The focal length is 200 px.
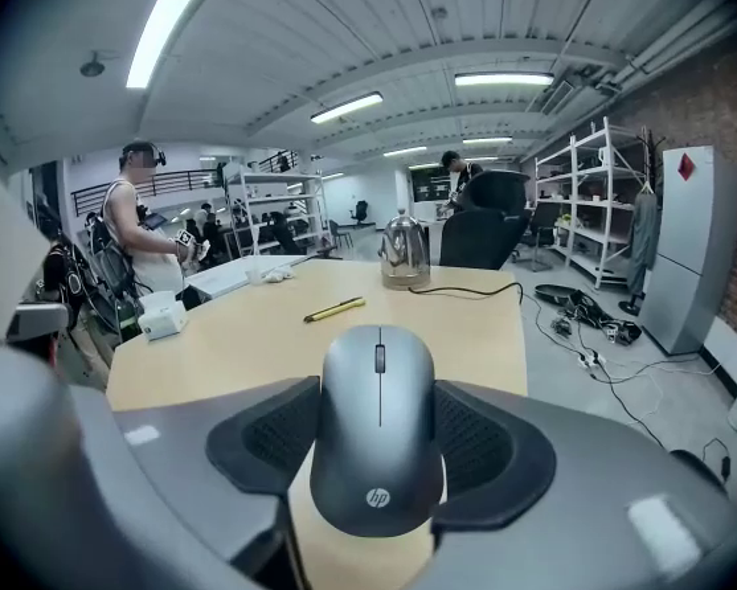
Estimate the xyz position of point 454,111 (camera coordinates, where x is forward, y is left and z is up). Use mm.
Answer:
(2670, -1567, 3396)

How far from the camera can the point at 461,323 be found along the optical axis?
39.1 cm

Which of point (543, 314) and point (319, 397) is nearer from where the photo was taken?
point (319, 397)

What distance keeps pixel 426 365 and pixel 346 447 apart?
0.06m

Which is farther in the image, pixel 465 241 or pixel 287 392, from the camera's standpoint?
pixel 465 241

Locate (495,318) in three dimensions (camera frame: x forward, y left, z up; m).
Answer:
(0.381, -0.270, -0.053)

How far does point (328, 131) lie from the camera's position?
3.59 m

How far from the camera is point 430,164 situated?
13.478ft

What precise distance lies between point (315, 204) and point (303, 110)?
6.832 ft

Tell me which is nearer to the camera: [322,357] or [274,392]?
[274,392]

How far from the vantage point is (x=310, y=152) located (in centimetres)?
406.5

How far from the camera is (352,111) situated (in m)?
2.81

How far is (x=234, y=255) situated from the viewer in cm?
413.7

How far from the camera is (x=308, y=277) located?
813 mm

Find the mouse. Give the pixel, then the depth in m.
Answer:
[379, 427], 0.095 m

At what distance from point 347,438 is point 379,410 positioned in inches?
0.89

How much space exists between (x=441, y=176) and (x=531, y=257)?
9.112 feet

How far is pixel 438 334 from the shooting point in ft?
1.22
